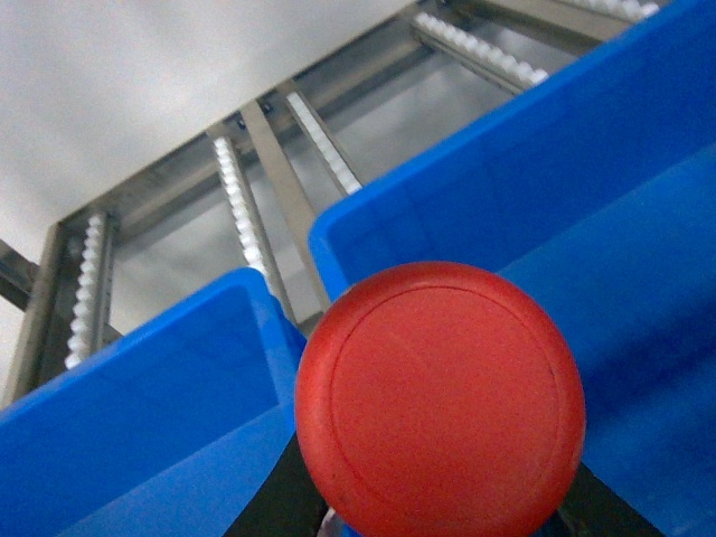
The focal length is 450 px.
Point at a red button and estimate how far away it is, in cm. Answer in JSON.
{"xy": [439, 396], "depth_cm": 5.8}
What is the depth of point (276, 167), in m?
0.709
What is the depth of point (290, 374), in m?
0.249
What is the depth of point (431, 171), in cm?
31.4
